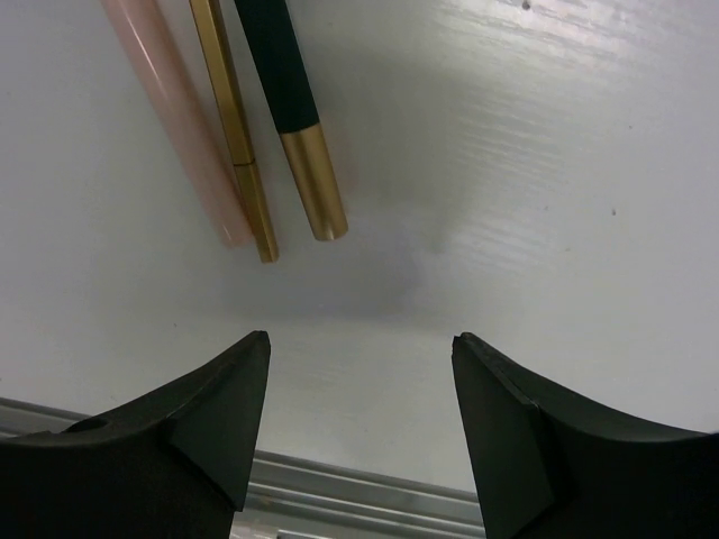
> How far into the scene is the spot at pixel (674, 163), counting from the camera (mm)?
The z-distance from the camera to the spot at pixel (674, 163) is 145 mm.
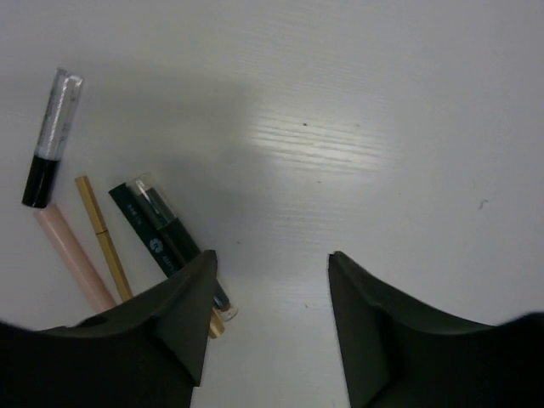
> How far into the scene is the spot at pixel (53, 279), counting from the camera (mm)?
The z-distance from the camera to the spot at pixel (53, 279) is 236 mm.
